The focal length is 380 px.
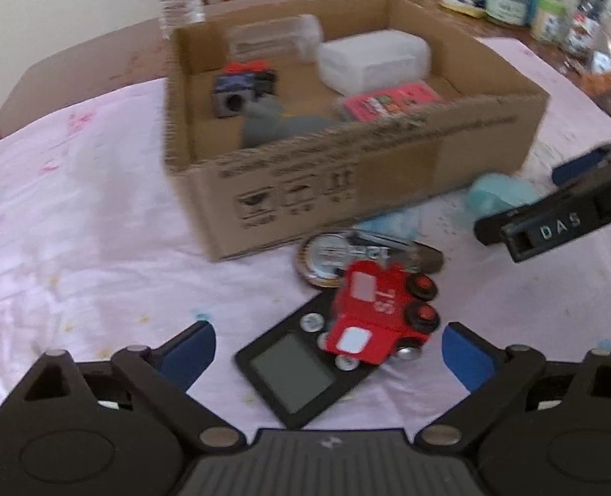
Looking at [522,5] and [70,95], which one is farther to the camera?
[522,5]

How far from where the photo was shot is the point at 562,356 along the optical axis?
0.18m

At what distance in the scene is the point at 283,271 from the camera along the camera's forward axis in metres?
0.22

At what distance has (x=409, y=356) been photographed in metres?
0.17

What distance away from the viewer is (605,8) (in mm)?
340

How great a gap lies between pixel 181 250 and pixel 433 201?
17.4 cm

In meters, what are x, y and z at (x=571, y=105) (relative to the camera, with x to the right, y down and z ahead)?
(0.307, -0.164, 0.334)

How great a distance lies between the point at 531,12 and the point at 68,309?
72.8cm

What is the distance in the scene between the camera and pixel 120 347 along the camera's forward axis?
19.6 cm

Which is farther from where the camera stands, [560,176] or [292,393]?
[560,176]

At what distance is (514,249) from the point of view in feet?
0.55

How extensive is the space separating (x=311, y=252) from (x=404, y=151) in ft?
0.26

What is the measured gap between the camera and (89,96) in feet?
1.27

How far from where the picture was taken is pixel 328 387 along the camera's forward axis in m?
0.18

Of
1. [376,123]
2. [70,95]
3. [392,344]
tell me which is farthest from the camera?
[70,95]

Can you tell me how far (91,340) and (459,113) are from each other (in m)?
0.26

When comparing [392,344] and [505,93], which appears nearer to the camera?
[392,344]

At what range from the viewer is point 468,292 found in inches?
8.22

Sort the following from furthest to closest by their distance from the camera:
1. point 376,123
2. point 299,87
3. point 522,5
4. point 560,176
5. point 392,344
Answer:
point 522,5 → point 299,87 → point 560,176 → point 376,123 → point 392,344

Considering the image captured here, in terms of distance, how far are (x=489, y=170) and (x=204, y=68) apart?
0.30m

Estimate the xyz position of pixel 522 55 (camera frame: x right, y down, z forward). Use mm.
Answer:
(297, -266, 408)

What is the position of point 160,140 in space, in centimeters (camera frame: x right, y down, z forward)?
(-13.0, -9.4, 30.7)

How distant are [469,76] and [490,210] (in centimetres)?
14.0
